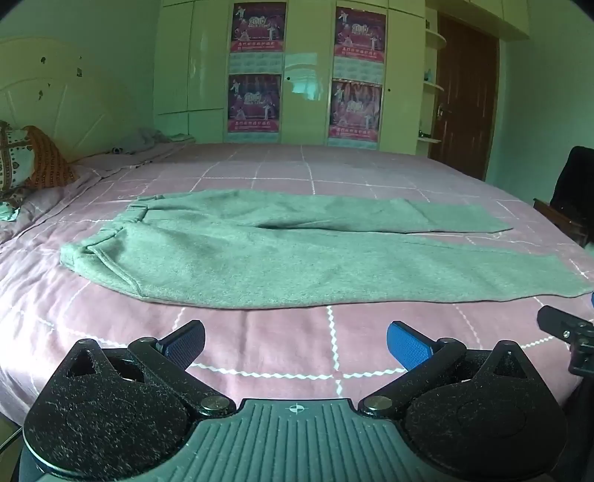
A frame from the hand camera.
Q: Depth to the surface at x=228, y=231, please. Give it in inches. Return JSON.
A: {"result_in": 16.8}
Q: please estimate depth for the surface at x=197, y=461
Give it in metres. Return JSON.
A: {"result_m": 0.041}
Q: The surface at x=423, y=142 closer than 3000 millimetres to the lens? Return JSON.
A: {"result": true}
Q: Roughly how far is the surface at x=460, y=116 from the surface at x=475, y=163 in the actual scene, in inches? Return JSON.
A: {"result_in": 23.1}
